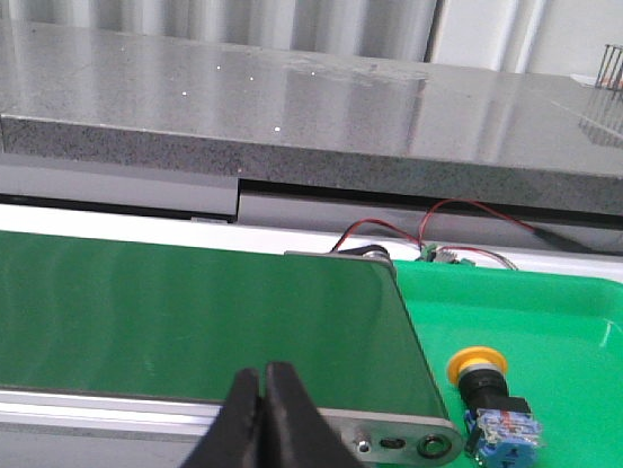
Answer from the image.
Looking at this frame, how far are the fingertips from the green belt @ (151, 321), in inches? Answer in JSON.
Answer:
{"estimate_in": 8.1}
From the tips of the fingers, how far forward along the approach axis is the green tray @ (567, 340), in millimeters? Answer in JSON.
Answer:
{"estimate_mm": 278}
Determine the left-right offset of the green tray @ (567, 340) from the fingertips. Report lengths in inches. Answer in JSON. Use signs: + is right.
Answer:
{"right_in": 9.2}
